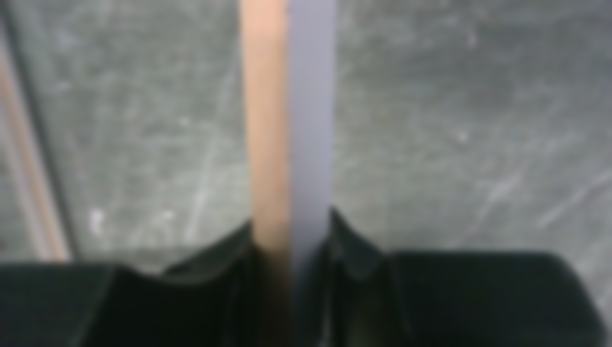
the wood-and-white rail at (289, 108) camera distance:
3.3 inches
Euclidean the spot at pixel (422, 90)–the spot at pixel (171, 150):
8.4 inches
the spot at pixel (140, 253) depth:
12.6 inches
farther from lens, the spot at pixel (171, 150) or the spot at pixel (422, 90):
the spot at pixel (171, 150)
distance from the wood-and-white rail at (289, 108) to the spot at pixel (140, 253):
12.0 inches
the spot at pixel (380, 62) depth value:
8.9 inches
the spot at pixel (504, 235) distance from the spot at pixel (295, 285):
9.0 inches
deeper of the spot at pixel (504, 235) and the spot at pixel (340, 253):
the spot at pixel (504, 235)
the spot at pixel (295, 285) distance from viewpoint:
3.9 inches
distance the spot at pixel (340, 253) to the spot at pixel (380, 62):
7.0 inches
